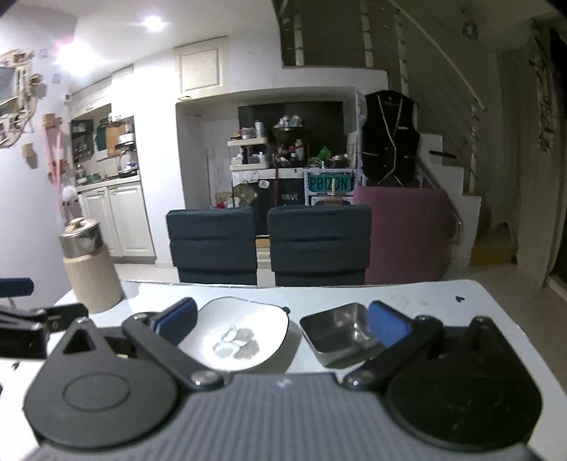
What's the z-distance of the point at [264, 315] from the camera?
1: 17.0 feet
2: 3.7 feet
3: 1.7 feet
4: 7.9 feet

3

What's the z-distance of the point at [497, 181] from the camera?
1: 3.2 feet
2: 6.4 feet

2

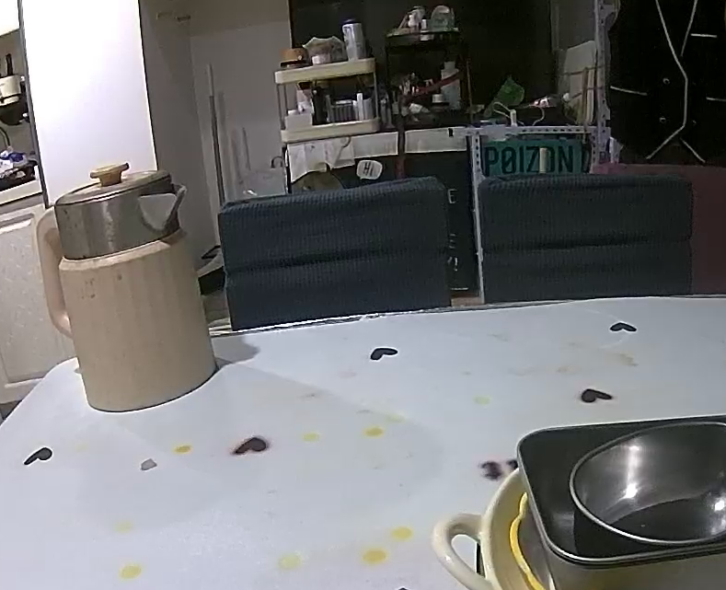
What's the z-distance of the point at [5, 63] from the camera?
1: 20.7 feet
2: 10.4 feet
3: 14.7 feet
4: 7.4 feet

4

What's the z-distance of the point at [133, 521] from the camera?
1: 1.0 feet
2: 0.6 feet
3: 0.4 feet
4: 1.5 feet

4

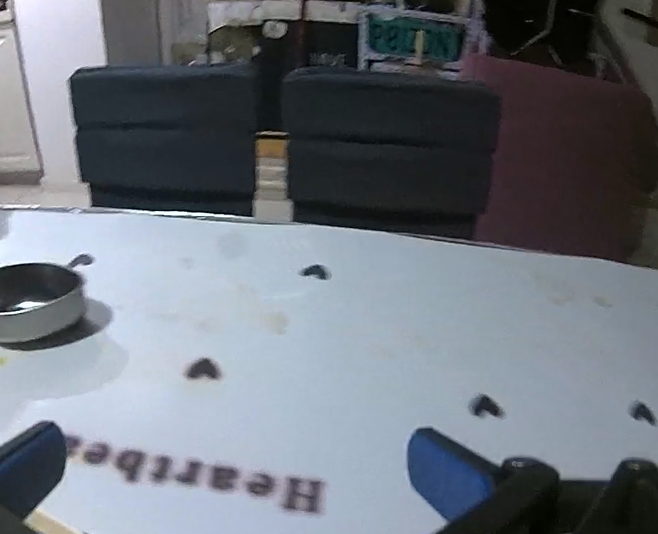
What's the z-distance of the point at [220, 23] from the camera?
1: 4.0 feet
2: 10.4 feet
3: 16.8 feet
4: 6.4 feet

4

What's the z-distance of the point at [169, 63] from the camera?
1: 3.8 feet
2: 7.6 feet

2

